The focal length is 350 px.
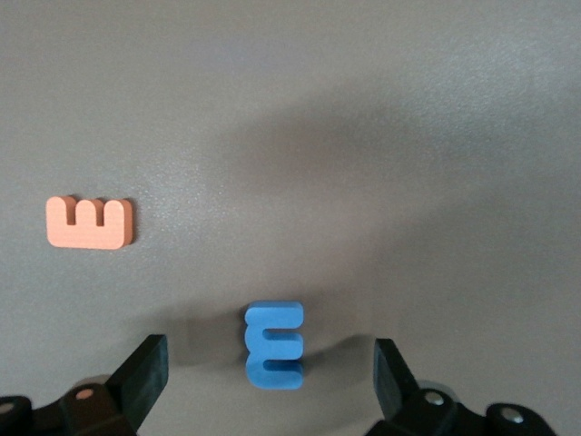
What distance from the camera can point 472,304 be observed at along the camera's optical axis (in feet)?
0.50

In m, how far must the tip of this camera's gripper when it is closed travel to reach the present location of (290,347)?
0.02

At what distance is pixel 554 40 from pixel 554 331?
123 millimetres

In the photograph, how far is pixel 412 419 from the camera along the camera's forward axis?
0.09 m

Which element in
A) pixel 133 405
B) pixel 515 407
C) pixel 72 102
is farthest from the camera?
pixel 72 102

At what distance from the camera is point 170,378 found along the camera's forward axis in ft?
0.52

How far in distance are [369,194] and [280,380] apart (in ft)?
0.28

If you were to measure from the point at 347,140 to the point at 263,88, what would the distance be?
0.130 feet

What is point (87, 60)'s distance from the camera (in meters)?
0.14

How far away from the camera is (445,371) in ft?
0.52

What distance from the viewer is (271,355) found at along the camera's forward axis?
0.15 m

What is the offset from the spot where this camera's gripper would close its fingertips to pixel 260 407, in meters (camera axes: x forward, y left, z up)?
(-0.005, 0.004, -0.022)

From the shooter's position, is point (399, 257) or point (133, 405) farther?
point (399, 257)

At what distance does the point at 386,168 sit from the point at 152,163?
0.318 feet

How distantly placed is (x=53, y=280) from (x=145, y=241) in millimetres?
45

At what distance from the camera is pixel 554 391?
0.16 metres

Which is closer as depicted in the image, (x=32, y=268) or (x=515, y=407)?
(x=515, y=407)

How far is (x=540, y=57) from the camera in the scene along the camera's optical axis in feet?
0.46

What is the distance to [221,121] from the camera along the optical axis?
0.469ft

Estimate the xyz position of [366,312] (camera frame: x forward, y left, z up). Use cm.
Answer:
(15.3, -3.2, -3.9)

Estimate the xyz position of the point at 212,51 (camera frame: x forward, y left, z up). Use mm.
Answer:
(139, 32, 68)

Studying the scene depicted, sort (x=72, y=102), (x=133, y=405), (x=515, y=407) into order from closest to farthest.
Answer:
(x=515, y=407)
(x=133, y=405)
(x=72, y=102)

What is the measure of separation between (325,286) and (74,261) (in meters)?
0.11

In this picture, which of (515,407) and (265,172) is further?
(265,172)

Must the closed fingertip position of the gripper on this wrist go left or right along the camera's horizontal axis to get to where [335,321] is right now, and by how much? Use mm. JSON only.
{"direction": "right", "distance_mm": 29}

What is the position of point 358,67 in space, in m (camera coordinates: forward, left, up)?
(0.140, -0.026, 0.062)

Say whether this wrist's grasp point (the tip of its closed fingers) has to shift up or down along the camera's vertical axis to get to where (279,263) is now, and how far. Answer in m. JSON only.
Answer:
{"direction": "up", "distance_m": 0.044}
